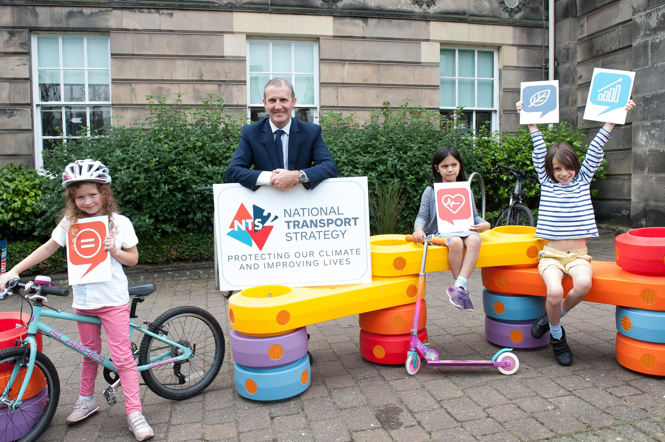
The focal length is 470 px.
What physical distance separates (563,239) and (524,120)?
1.11 metres

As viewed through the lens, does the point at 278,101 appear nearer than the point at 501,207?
Yes

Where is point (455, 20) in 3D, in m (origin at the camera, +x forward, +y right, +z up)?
(11.12, 2.93, 4.78)

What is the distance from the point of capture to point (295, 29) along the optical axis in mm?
10320

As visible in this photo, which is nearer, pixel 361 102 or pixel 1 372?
pixel 1 372

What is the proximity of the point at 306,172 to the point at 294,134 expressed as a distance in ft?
1.32

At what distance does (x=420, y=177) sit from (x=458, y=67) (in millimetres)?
4708

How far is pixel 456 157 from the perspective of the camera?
422cm

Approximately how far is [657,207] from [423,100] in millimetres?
5235

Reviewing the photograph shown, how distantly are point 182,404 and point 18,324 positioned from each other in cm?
125

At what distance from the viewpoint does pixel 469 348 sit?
165 inches

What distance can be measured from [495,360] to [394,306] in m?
0.87

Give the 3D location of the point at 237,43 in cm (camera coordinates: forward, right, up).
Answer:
(1014, -207, 385)

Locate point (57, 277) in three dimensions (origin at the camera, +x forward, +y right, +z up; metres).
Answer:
(7.18, -4.22, -0.86)

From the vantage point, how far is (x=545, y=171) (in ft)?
13.3

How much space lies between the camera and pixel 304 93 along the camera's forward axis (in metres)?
10.8

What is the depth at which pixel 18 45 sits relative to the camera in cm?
951

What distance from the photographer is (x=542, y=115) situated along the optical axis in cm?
406

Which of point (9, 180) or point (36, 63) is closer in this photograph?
point (9, 180)

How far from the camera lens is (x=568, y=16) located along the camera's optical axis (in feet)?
36.0

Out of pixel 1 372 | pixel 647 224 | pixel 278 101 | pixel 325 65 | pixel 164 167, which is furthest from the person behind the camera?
pixel 325 65

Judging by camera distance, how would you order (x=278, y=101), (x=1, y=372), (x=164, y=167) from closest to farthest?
(x=1, y=372)
(x=278, y=101)
(x=164, y=167)

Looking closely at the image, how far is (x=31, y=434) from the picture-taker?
283 cm
